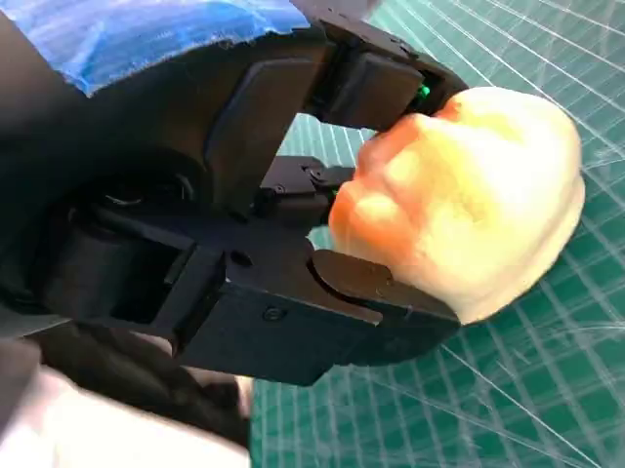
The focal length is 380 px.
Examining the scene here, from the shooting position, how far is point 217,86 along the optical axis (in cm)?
6.0

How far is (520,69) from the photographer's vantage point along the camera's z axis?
0.161 metres

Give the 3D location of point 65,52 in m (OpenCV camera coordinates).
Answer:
(-0.033, -0.025, 0.050)

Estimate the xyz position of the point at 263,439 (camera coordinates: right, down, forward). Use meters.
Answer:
(-0.021, 0.088, 0.165)

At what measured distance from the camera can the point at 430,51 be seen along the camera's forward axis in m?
0.220

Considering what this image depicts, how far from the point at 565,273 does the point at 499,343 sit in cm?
2.8

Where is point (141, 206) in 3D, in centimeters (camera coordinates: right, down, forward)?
(-2.7, -0.5, 6.0)

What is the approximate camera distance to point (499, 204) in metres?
0.081

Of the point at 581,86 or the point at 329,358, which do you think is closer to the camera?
the point at 329,358

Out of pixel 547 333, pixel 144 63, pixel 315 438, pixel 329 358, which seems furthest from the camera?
pixel 315 438

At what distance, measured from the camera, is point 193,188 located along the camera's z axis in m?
0.069

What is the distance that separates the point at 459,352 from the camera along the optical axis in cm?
12.1

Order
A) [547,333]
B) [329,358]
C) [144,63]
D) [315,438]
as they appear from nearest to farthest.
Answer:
[144,63] → [329,358] → [547,333] → [315,438]

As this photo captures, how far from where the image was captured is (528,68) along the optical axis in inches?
6.19

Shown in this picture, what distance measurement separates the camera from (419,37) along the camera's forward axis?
0.778 feet

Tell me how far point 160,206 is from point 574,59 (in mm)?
159

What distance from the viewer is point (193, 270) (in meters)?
0.063

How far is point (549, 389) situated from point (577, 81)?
0.109m

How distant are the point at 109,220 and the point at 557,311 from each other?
113mm

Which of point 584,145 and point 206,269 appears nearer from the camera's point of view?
point 206,269

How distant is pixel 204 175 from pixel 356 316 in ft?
0.123

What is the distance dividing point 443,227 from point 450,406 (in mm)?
63

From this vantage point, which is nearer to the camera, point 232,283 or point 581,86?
point 232,283
